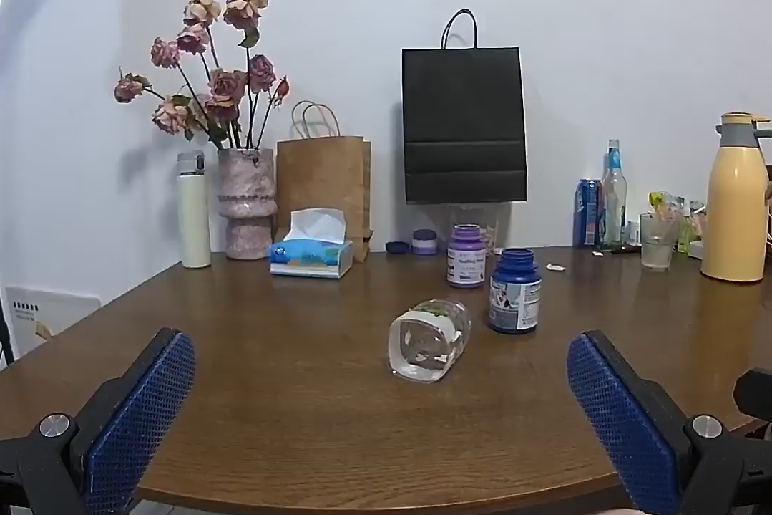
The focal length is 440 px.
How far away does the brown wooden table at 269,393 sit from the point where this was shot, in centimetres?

37.4 centimetres.

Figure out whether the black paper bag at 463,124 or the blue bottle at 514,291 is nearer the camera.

The blue bottle.

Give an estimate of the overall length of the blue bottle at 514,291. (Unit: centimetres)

10.6 centimetres.

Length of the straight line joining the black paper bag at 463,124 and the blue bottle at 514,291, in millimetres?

461 millimetres.

